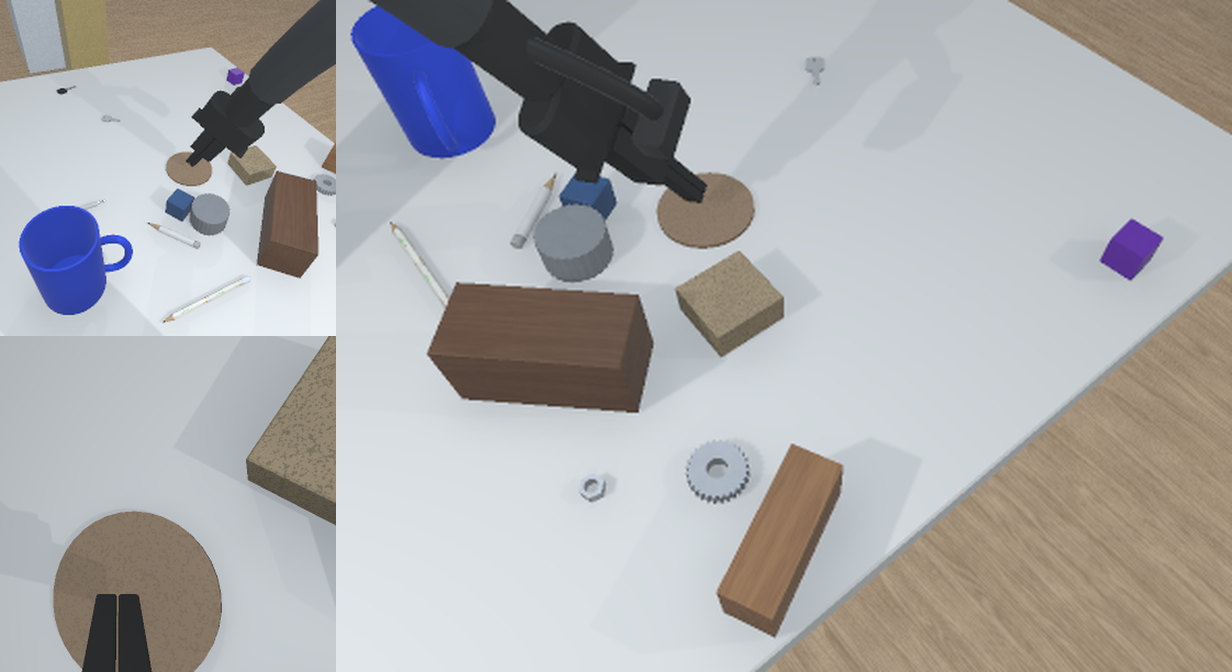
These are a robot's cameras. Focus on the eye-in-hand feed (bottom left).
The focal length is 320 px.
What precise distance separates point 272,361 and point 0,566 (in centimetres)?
17.7

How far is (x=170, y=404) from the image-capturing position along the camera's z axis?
167 millimetres

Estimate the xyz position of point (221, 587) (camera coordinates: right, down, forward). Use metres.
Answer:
(0.023, 0.037, 0.142)

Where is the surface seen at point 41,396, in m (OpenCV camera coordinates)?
(-0.077, -0.065, 0.191)

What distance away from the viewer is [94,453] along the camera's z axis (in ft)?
0.568

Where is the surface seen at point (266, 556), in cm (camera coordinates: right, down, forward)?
(4.1, 2.3, 14.1)

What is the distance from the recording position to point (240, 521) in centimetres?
14.6

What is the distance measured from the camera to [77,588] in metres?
0.155

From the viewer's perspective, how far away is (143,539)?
0.152m

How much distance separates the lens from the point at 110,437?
173 mm

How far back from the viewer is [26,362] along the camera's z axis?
7.86 inches

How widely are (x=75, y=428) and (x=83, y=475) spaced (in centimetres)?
2.9

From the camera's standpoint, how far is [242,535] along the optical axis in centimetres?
14.5

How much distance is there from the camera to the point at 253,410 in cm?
15.5
